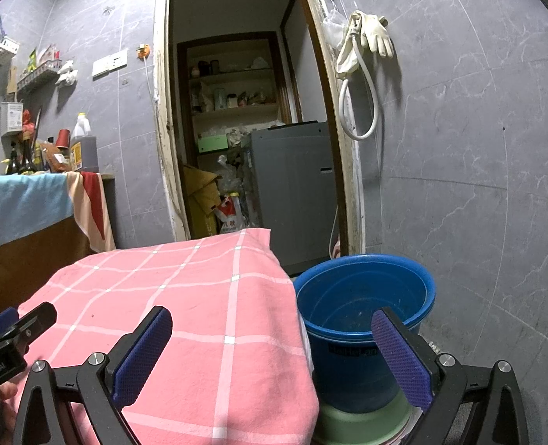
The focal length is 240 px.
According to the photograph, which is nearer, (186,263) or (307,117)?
(186,263)

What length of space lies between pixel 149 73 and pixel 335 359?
3.513 feet

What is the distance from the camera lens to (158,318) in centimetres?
9.0

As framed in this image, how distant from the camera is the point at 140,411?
0.12m

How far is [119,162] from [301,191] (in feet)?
2.97

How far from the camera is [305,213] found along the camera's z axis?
131.4 cm

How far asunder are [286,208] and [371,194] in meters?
0.48

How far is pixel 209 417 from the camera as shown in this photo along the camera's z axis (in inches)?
4.89

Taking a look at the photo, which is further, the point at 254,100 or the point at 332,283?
the point at 254,100

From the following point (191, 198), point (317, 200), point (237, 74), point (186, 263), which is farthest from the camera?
point (237, 74)

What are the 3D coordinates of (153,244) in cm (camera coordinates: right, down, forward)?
(-46.8, 7.9, 84.6)

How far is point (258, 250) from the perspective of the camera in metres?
0.40

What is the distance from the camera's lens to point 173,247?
0.52 metres

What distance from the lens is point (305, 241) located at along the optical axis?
134.4 cm

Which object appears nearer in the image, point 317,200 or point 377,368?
point 377,368

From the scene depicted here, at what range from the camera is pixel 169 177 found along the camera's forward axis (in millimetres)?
825

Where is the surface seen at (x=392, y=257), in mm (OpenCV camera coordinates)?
(253, 72, 467)

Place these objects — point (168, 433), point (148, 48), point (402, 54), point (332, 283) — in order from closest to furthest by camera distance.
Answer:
point (168, 433)
point (332, 283)
point (402, 54)
point (148, 48)

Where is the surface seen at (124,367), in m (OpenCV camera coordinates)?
(-0.050, 0.047, 0.057)

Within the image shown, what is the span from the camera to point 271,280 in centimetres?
30.2

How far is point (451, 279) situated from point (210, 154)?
1.86 metres

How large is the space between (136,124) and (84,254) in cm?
52.0

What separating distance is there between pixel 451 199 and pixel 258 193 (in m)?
0.92
